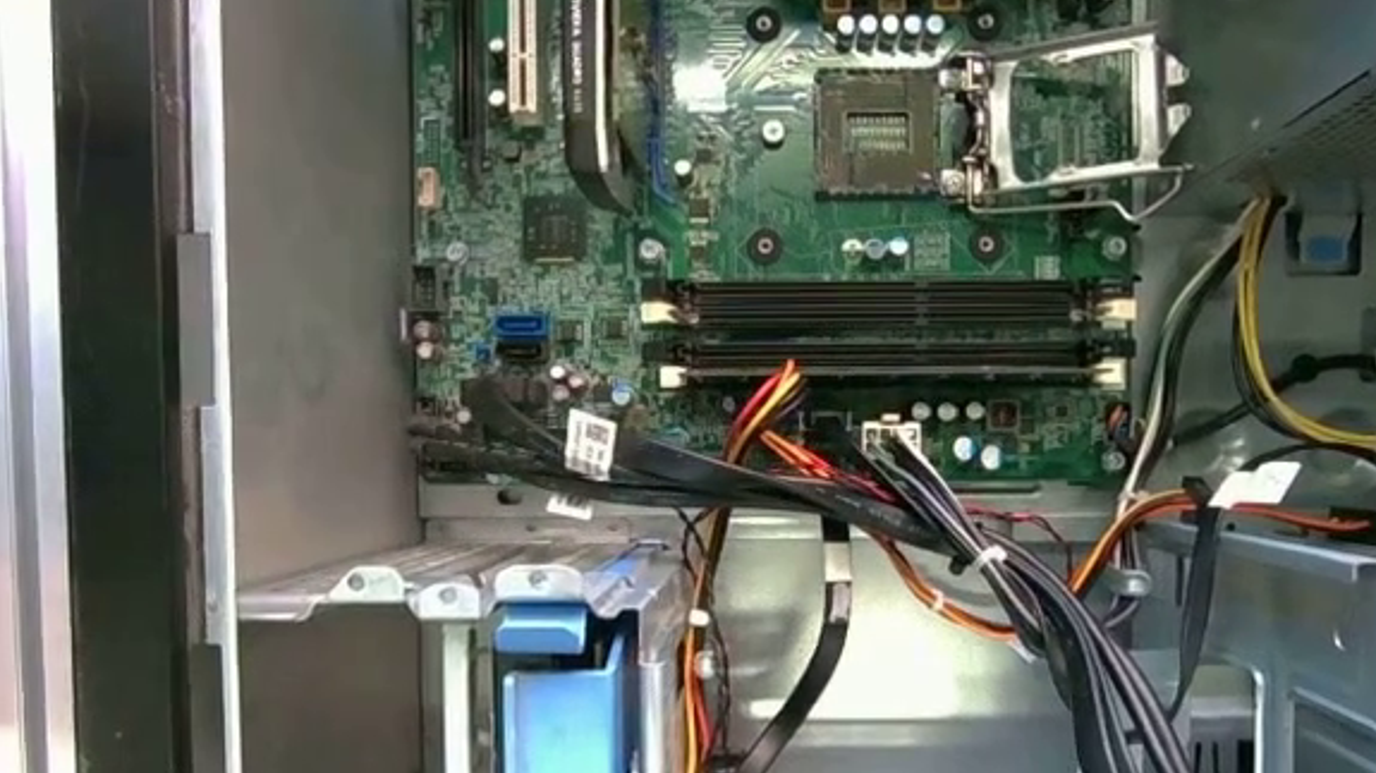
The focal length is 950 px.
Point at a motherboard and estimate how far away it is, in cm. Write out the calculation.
Position in the image: (699, 125)
Edge pixels: (416, 186), (1072, 193)
Size in the image = sqrt((1072 - 416)**2 + (193 - 186)**2) = 656 px
Actual size ~ 22.0 cm
Depth = focal length * actual size / size in the image = 950 * 22.0 / 656 = 31.9 cm
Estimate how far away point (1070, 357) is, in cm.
31.4
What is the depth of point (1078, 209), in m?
0.31
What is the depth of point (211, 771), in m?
0.18
